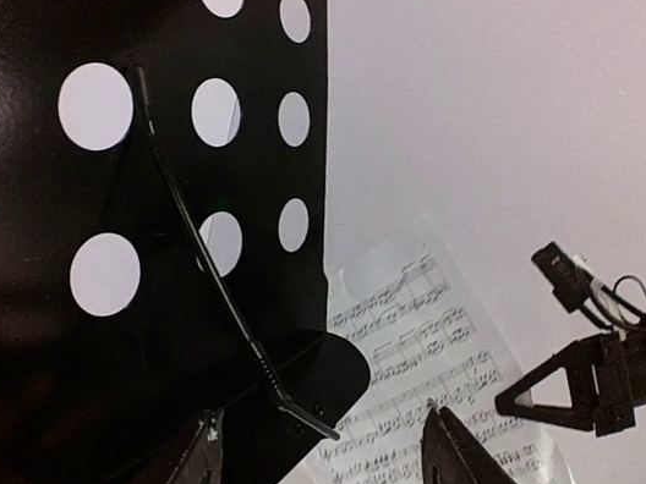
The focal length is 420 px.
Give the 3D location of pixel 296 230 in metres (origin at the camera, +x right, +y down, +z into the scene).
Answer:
(-0.011, -0.005, 0.174)

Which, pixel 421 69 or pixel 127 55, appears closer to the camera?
pixel 127 55

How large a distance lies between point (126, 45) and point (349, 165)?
0.500 metres

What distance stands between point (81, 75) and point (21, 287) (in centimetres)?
5.3

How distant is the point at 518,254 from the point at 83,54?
491mm

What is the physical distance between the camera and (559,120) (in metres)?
0.400

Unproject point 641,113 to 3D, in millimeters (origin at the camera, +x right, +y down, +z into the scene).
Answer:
(347, -134, 345)

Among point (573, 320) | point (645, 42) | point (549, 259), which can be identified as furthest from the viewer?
point (573, 320)

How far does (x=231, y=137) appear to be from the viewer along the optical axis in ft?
0.441

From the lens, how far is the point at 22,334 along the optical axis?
80mm

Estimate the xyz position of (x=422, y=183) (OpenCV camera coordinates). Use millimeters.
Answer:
(129, -74, 525)

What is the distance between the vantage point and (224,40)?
0.123m

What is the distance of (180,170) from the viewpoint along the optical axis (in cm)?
11.7

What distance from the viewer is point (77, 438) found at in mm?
92

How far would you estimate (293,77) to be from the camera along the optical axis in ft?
0.515

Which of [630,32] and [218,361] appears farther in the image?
[630,32]

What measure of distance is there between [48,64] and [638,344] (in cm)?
33.3

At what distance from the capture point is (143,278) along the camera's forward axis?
0.112 meters

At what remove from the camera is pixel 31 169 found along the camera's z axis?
0.259ft

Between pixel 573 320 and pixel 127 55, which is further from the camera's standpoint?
pixel 573 320

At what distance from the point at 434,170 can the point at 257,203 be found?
0.405 m

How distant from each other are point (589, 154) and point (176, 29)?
43.9 cm

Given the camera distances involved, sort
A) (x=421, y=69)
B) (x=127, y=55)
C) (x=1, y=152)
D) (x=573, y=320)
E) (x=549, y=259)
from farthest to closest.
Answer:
(x=421, y=69)
(x=573, y=320)
(x=549, y=259)
(x=127, y=55)
(x=1, y=152)
